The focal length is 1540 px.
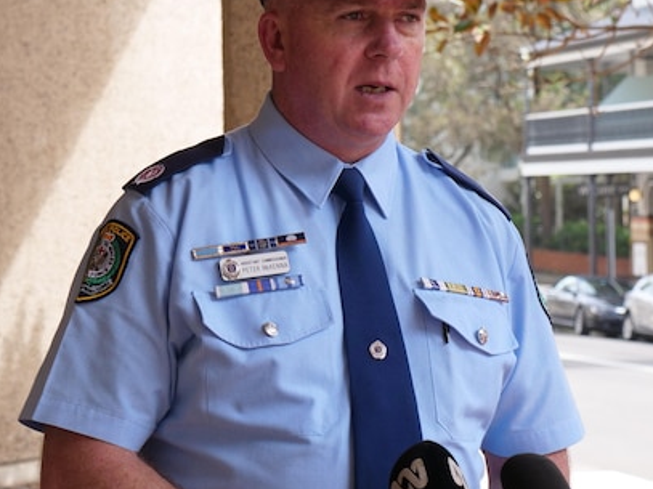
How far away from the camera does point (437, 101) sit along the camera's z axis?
55357 millimetres

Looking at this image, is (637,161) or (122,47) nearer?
(122,47)

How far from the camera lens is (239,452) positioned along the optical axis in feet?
7.44

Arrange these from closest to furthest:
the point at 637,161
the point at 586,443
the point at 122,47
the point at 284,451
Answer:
the point at 284,451, the point at 122,47, the point at 586,443, the point at 637,161

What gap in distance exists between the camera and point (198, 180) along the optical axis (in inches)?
95.6

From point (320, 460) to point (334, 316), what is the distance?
8.9 inches

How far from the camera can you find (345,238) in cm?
246

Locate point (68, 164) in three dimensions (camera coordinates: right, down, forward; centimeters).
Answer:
(-148, -46, 882)

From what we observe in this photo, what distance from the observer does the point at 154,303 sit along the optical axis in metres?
2.28

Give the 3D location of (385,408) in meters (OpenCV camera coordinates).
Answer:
(0.09, 0.24, 2.31)

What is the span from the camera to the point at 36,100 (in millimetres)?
8682

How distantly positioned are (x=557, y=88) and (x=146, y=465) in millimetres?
52514

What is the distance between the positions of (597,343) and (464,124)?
82.0ft

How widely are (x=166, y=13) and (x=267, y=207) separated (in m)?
6.95

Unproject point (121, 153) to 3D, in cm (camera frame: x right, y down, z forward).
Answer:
(-121, -54, 905)

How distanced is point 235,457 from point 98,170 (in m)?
6.83

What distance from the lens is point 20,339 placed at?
8.66m

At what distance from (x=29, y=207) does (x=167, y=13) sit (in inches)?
58.3

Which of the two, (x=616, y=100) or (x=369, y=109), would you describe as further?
(x=616, y=100)

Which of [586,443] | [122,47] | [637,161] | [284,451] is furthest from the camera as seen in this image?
[637,161]

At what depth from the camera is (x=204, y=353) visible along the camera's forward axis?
7.42 feet

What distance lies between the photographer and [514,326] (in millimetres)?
2605

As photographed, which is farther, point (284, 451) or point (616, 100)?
point (616, 100)
